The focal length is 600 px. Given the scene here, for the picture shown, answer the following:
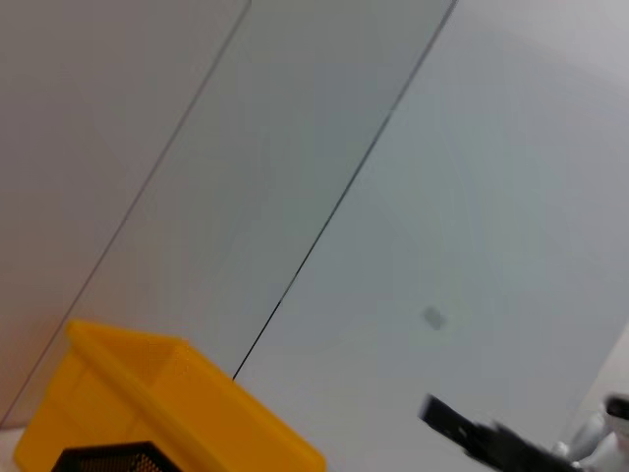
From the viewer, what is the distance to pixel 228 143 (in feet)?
1.857

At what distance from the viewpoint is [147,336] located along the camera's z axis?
526 millimetres

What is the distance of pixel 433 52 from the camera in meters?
0.862

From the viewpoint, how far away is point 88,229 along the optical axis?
0.468 m

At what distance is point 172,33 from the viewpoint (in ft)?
1.446

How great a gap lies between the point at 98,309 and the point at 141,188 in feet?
0.387

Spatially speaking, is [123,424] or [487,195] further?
[487,195]

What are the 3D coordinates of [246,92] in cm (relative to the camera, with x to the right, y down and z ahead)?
(-5.6, -13.4, 55.0)

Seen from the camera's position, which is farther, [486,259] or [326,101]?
[486,259]

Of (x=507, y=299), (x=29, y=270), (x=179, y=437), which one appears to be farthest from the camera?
(x=507, y=299)

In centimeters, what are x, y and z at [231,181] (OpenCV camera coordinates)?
(-7.7, -5.8, 60.2)

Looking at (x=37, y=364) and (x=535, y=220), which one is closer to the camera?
(x=37, y=364)

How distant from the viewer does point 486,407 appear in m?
0.775

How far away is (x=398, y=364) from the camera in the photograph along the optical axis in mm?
813

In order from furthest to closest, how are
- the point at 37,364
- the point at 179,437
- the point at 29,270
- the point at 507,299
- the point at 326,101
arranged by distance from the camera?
the point at 507,299 → the point at 326,101 → the point at 37,364 → the point at 29,270 → the point at 179,437

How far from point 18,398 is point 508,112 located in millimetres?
676

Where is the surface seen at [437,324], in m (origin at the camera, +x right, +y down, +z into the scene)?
(0.175, 0.115, 0.806)

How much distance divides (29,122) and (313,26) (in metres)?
0.309

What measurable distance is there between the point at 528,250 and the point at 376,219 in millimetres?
204

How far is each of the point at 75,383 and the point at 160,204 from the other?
165 millimetres

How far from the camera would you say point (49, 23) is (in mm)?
356

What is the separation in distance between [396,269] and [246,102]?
0.370 m

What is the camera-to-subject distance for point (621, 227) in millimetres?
761
